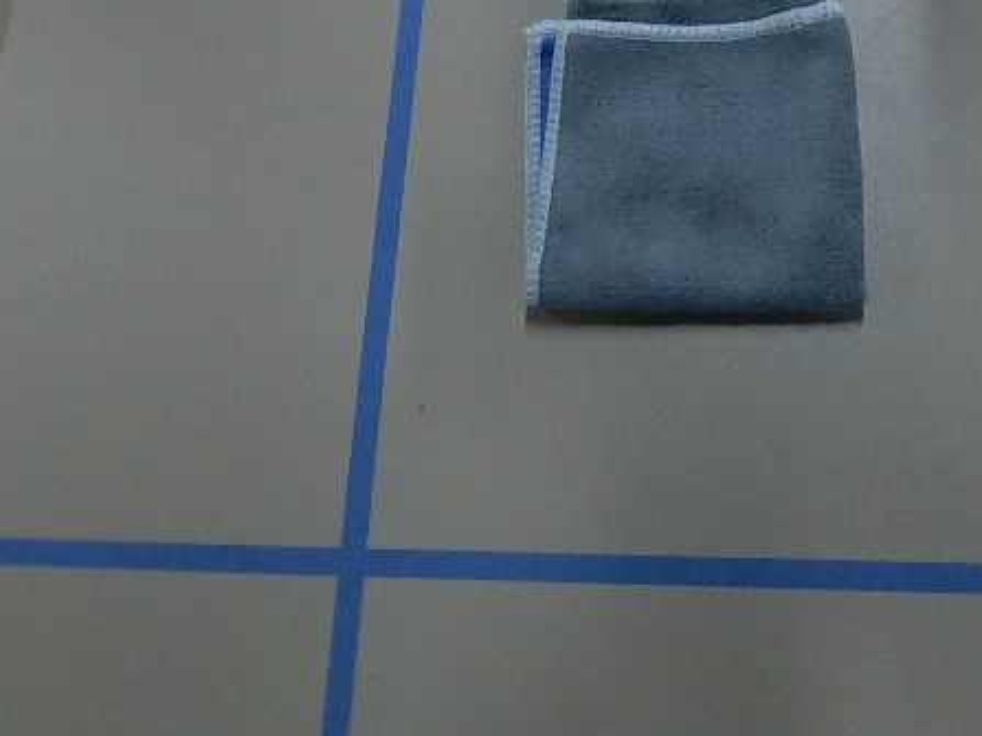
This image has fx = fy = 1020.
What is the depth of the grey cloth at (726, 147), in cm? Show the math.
Real span ≈ 12.6 cm
Edges: (530, 147), (857, 147)
Apparent span = 857 − 530 = 327 px
Distance from the camera = focal length × real span ÷ apparent span = 1020 × 12.6 ÷ 327 = 39.3 cm
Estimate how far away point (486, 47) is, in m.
0.420
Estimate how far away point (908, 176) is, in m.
0.385
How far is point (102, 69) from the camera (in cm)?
43.8
